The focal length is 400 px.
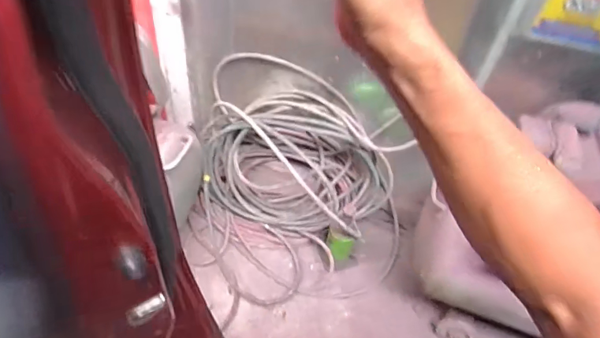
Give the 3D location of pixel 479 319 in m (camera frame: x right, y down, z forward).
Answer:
(0.463, 0.389, 1.030)

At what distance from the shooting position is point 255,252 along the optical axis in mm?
1227

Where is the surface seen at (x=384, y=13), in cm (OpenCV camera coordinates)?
(4.8, -8.8, 22.5)

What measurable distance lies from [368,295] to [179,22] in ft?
3.031

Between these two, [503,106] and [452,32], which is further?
[452,32]

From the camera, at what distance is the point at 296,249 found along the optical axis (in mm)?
1248

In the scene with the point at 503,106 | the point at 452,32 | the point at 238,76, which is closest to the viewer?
the point at 503,106

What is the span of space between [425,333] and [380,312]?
0.130 metres

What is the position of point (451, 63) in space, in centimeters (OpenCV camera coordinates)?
(9.4, -6.5, 24.7)

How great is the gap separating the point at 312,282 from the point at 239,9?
2.683 feet

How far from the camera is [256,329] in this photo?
1.082m

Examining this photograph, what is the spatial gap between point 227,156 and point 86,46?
1.003 m

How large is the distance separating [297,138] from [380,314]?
1.811 feet

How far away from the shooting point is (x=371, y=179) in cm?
119.1

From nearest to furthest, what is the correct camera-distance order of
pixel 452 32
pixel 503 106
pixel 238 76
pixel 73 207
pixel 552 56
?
pixel 73 207
pixel 552 56
pixel 503 106
pixel 452 32
pixel 238 76

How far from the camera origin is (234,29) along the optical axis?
3.757 ft

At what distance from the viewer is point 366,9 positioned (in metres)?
0.226

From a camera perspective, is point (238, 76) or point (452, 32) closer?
point (452, 32)

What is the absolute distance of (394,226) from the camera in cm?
126.8

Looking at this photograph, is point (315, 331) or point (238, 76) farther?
point (238, 76)

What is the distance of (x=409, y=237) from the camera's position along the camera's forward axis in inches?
48.39

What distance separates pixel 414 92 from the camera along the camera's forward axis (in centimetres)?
25.4

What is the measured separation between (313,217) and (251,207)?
201mm
